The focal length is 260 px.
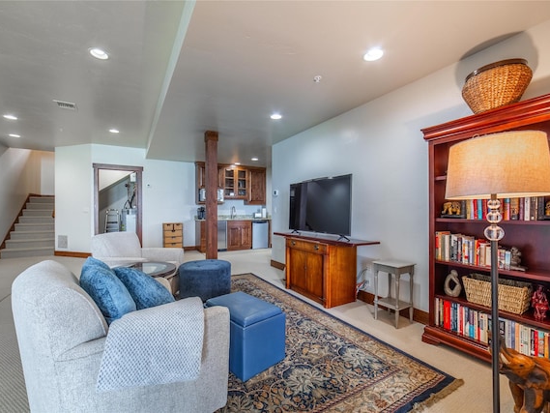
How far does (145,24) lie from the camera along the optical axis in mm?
2115

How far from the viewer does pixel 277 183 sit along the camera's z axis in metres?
5.12

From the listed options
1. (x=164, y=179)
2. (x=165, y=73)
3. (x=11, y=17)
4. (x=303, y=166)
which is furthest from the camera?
(x=164, y=179)

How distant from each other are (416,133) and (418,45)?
2.89 feet

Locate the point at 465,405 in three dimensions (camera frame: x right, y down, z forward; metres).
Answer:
(1.12, 1.17, 1.55)

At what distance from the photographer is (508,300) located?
1874 millimetres

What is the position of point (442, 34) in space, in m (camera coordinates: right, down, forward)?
(1.25, -1.29, 1.96)

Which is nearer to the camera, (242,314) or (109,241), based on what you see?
(242,314)

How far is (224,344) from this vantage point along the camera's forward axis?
1.46m

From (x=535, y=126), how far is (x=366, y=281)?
7.18 ft

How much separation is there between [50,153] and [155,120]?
277 inches

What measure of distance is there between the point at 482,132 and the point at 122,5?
110 inches

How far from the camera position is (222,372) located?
1.47 meters

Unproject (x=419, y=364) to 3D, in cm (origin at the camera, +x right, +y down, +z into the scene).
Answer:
(107, 117, 195)

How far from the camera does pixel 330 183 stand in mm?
3479

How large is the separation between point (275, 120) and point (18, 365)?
3602 mm

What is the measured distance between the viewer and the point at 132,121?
14.6 ft

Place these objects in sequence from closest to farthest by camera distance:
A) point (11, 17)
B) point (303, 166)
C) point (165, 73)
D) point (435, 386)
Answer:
1. point (435, 386)
2. point (11, 17)
3. point (165, 73)
4. point (303, 166)

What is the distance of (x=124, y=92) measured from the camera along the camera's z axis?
3328 mm

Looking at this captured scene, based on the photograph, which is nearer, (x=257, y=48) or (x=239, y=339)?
(x=239, y=339)

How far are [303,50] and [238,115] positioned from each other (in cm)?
159

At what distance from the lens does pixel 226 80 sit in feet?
8.52
